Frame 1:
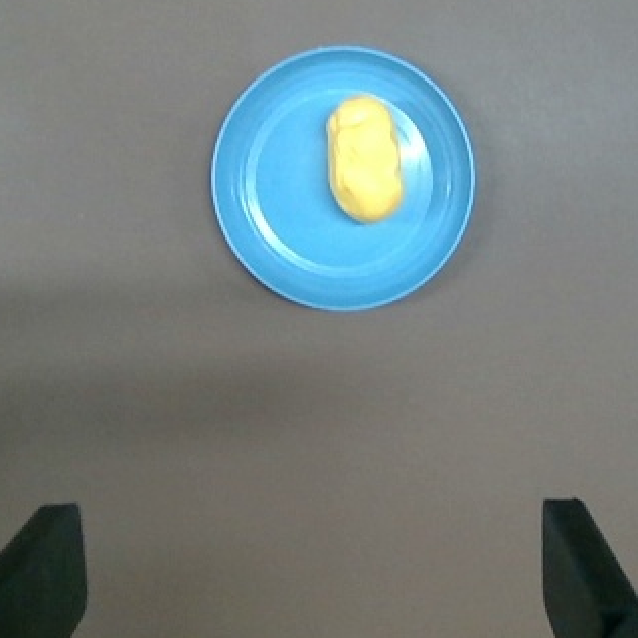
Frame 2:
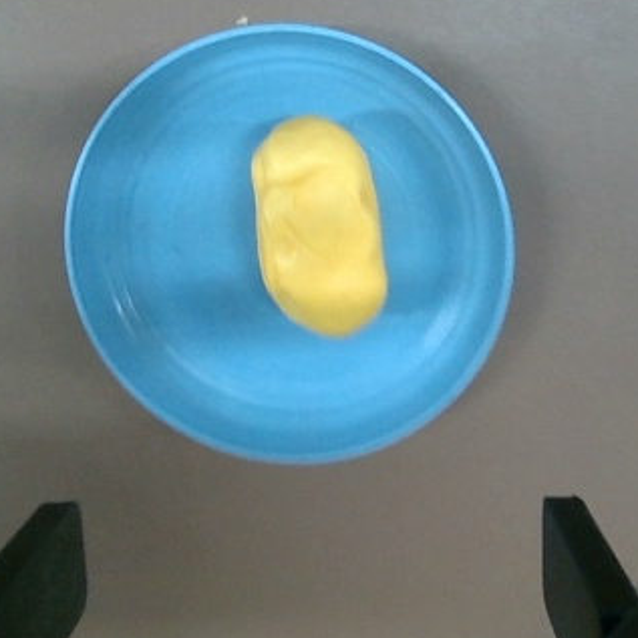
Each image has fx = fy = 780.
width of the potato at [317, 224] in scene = 5.0 cm.
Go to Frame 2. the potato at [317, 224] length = 9.0 cm.
